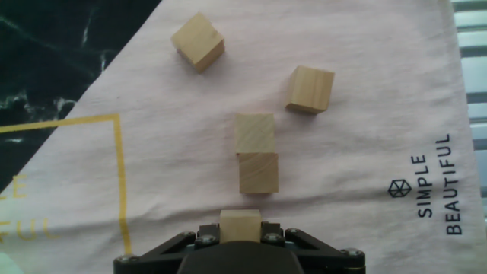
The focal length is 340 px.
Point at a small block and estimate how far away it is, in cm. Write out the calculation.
Pixel: (254, 125)
Edge pixels: (254, 114), (255, 152)
Span in the image = √((255 - 254)² + (152 - 114)²) = 38 px
Real span ≈ 2.9 cm
Distance = focal length × real span / span in the image = 340 × 2.9 / 38 = 25.9 cm
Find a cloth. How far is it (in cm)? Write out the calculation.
Pixel: (351, 148)
Edge pixels: (50, 137), (470, 137)
Span in the image = 470 - 50 = 420 px
Real span ≈ 34.8 cm
Distance = focal length × real span / span in the image = 340 × 34.8 / 420 = 28.2 cm
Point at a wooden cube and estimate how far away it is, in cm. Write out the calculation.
Pixel: (257, 164)
Edge pixels: (239, 173), (278, 173)
Span in the image = 278 - 239 = 39 px
Real span ≈ 2.9 cm
Distance = focal length × real span / span in the image = 340 × 2.9 / 39 = 25.3 cm
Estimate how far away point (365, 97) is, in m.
0.29
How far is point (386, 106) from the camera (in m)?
0.29
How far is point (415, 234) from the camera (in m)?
0.28
